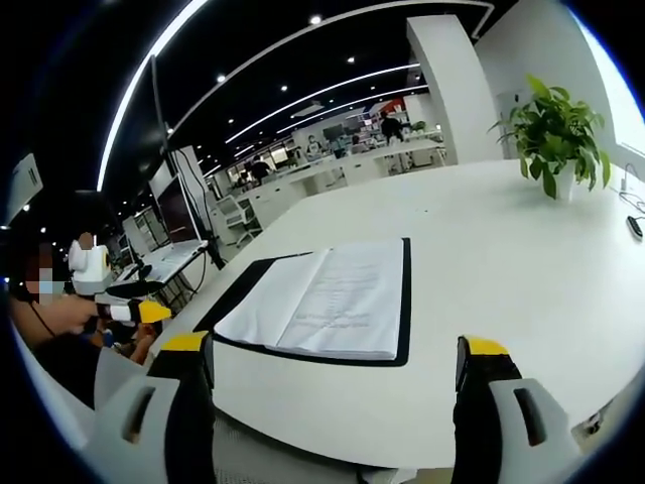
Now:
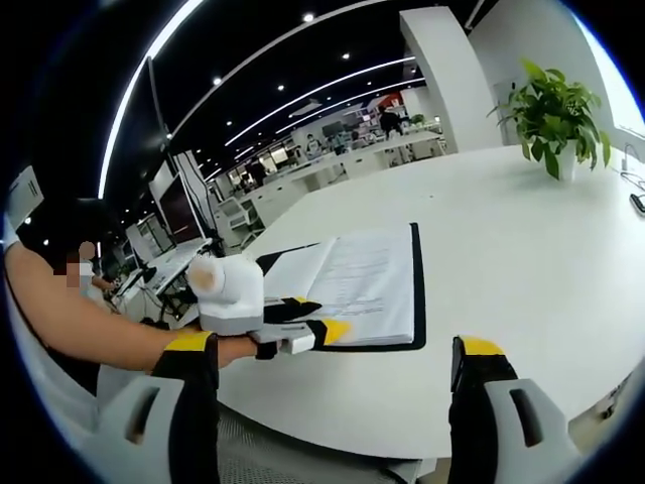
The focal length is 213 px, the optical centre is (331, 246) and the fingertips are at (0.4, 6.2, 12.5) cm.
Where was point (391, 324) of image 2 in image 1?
[376, 341]
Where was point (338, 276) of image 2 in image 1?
[328, 289]
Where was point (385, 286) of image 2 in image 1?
[373, 303]
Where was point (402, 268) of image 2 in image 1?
[391, 285]
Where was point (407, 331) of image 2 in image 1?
[390, 348]
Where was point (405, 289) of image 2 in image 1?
[392, 307]
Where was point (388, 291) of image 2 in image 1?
[375, 308]
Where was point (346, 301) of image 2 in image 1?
[334, 314]
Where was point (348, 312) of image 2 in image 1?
[335, 324]
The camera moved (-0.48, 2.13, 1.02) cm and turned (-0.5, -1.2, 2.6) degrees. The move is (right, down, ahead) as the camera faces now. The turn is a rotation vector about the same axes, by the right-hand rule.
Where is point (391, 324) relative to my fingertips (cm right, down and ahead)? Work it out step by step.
Same point in image 1: (376, 341)
Lens distortion: too large to triangulate
Depth ≈ 24.3 cm
Right of the camera ≈ 7.4 cm
Down from the camera ≈ 9.6 cm
From the fingertips = (right, down, depth) − fingertips = (7.4, 9.6, 24.3) − (0.4, 6.2, 12.5) = (7.0, 3.4, 11.8) cm
Between the fingers? no
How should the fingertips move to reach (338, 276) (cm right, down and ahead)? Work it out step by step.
Same point in image 1: (328, 289)
Lens distortion: small
With the camera's turn undone = (328, 289) rotated by (0.5, 1.2, -2.6) degrees = (334, 287)
Shift in y = 287 − 276 = 11 px
Pixels from centre = 287 − 246 = 41 px
Depth = (focal length × move down − pixels from centre × move ahead) / shift = (213 × 2.13 − 41 × 1.02) / 11 = (453.69 − 41.82) / 11 = 411.87 / 11 = 37.4 cm
Right of the camera = (x − centre x) × depth / focal length = (338 − 331) × 37.4 / 213 = 1.2 cm
Down from the camera = (y − centre y) × depth / focal length = (276 − 246) × 37.4 / 213 = 5.3 cm
From the fingertips = (right, down, depth) − fingertips = (1.2, 5.3, 37.4) − (0.4, 6.2, 12.5) = (0.8, -0.9, 24.9) cm
Between the fingers? no
